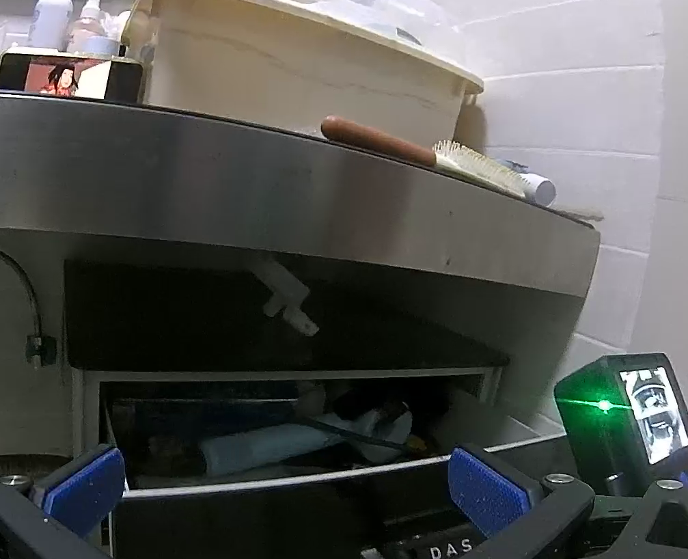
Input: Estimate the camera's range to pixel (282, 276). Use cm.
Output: 55.2
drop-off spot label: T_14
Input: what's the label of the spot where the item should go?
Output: it should go to the spot labelled T_14.
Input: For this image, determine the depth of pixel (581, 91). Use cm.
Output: 51.6
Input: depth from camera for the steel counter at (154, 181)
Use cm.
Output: 26.3
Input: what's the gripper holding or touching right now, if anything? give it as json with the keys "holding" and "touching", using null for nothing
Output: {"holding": null, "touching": null}
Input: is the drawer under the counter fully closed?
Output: no, it's open
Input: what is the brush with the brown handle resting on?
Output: the metal counter
